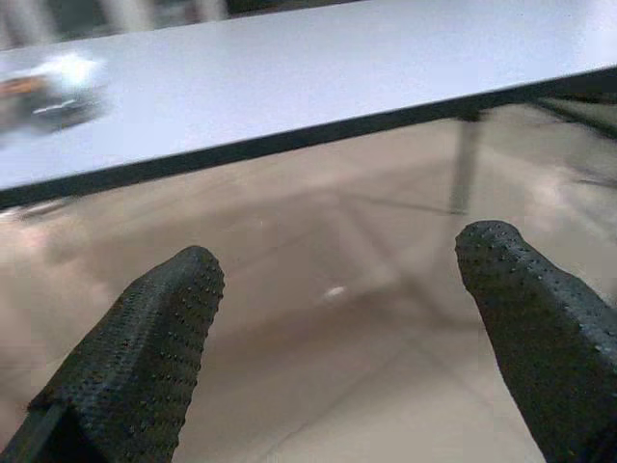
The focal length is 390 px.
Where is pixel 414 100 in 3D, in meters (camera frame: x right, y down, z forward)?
(0.095, -0.120, 0.360)

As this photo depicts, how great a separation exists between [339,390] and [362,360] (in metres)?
0.09

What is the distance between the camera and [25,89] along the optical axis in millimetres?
386

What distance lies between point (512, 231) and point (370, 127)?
27.8 centimetres

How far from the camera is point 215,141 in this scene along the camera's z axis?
0.34m

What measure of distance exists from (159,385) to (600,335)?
0.234 ft

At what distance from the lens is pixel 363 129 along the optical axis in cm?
35.7

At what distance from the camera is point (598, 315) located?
0.210ft

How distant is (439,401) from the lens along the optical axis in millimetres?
809

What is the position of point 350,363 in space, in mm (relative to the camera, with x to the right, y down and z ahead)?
(90, 295, 890)

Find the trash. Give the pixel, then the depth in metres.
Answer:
(48,87), 0.403 metres

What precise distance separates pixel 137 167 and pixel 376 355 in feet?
2.38

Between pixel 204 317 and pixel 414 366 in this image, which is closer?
pixel 204 317

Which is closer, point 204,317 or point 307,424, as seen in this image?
point 204,317

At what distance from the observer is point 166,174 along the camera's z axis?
33.1cm

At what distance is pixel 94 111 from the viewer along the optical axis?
408 mm

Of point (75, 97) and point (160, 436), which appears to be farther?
point (75, 97)

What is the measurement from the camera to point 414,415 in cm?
79.7
